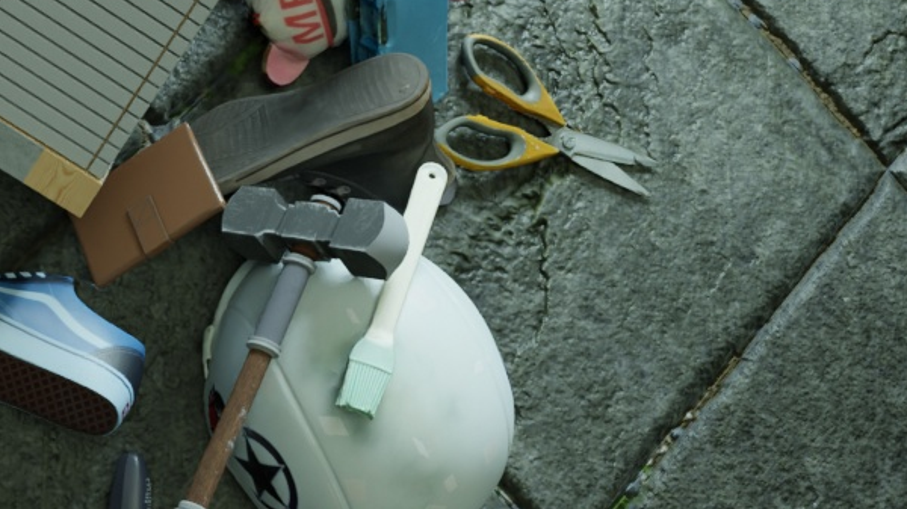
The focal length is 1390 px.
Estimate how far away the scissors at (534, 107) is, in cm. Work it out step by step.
Edge pixels: (434, 132), (648, 195)
Physical size parallel to the image plane ≈ 19.8 cm
Size in pixels = √((648 - 434)² + (195 - 132)²) = 223 px
Depth = focal length · physical size / size in pixels = 1390 · 19.8 / 223 = 123.4 cm
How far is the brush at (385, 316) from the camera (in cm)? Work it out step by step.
Edge pixels: (437, 162), (355, 411)
Physical size parallel to the image plane ≈ 19.2 cm
Size in pixels = √((437 - 355)² + (411 - 162)²) = 262 px
Depth = focal length · physical size / size in pixels = 1390 · 19.2 / 262 = 101.9 cm
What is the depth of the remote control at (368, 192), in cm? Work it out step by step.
Edge pixels: (310, 189), (457, 190)
Physical size parallel to the image plane ≈ 12.5 cm
Size in pixels = √((457 - 310)² + (190 - 189)²) = 147 px
Depth = focal length · physical size / size in pixels = 1390 · 12.5 / 147 = 118.2 cm
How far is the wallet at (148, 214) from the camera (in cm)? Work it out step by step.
Edge pixels: (82, 251), (208, 165)
Physical size parallel to the image plane ≈ 11.8 cm
Size in pixels = √((208 - 82)² + (251 - 165)²) = 153 px
Depth = focal length · physical size / size in pixels = 1390 · 11.8 / 153 = 107.2 cm
